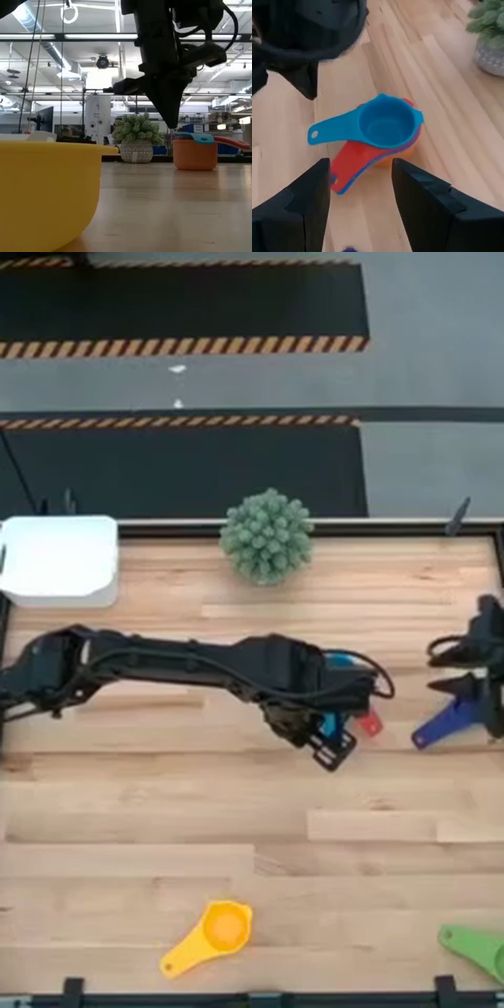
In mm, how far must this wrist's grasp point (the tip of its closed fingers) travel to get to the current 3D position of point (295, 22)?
146

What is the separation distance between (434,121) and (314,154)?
0.612 ft

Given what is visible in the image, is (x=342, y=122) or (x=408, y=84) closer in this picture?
(x=342, y=122)

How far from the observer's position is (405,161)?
0.102 metres

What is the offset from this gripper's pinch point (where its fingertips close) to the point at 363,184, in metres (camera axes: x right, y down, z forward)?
(-0.013, 0.059, 0.193)

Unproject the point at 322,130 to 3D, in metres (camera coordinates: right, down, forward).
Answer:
(-0.070, 0.006, 0.281)

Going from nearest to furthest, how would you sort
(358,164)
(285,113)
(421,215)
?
1. (421,215)
2. (358,164)
3. (285,113)

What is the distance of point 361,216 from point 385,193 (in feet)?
0.141

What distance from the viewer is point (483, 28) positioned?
13.77 inches

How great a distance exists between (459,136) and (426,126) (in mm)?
47

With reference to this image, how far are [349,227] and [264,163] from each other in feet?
0.508

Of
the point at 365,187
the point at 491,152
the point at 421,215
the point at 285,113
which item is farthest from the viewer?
the point at 285,113

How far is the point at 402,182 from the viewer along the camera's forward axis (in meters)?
0.094

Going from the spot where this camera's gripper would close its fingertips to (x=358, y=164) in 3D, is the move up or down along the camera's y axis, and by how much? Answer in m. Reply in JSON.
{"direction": "down", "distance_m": 0.025}

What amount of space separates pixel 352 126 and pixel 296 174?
0.114 metres

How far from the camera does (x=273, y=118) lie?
1.175ft

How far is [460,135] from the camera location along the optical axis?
1.134 feet

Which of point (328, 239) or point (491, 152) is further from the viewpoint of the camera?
point (491, 152)

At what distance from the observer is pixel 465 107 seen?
373mm

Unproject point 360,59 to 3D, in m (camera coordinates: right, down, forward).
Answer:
(-0.035, -0.126, 0.433)

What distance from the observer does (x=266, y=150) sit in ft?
1.069

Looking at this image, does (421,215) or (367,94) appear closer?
(421,215)

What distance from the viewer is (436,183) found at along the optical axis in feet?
0.269

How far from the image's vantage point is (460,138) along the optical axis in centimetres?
34.2

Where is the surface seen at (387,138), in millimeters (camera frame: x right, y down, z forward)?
(11, 16, 301)

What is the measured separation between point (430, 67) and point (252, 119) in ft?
1.063

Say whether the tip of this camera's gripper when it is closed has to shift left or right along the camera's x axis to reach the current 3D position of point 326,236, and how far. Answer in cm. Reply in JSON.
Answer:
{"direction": "left", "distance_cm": 5.5}
